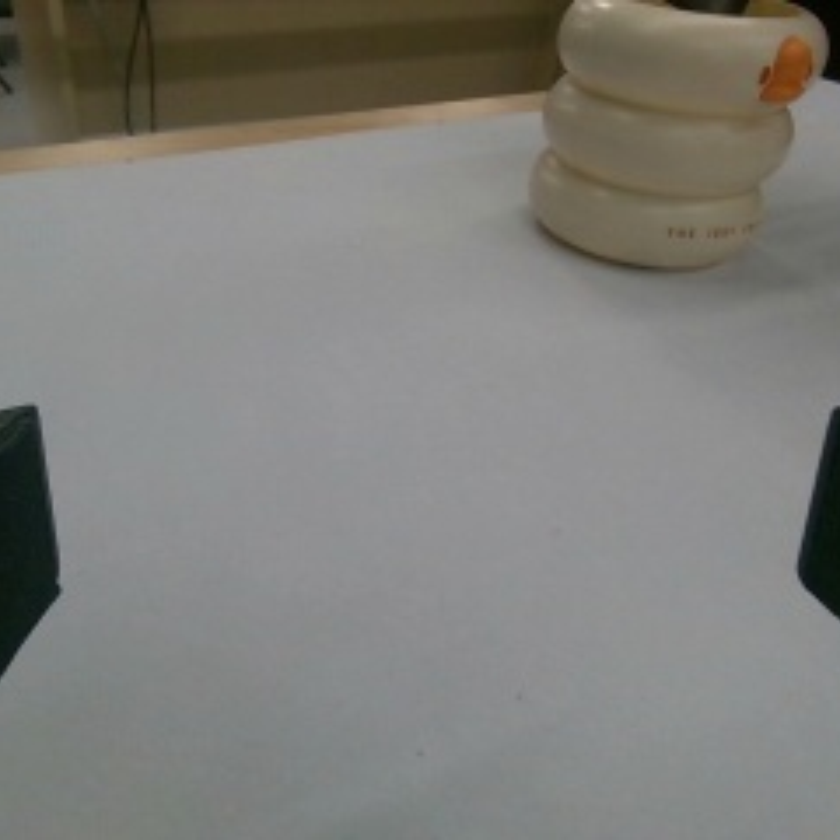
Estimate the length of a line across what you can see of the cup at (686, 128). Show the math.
Physical span ≈ 9.8 cm
Endpoints: (548, 101), (789, 149)
Span in pixels = √((789 - 548)² + (149 - 101)²) = 246 px
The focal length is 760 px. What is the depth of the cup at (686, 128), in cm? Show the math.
Depth = focal length × physical span / span in pixels = 760 × 9.8 / 246 = 30.3 cm
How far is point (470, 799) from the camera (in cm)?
14.8
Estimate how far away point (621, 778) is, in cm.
15.2
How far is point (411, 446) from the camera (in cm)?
23.1
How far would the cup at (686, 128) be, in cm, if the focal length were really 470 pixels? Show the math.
Depth = focal length × physical span / span in pixels = 470 × 9.8 / 246 = 18.7 cm
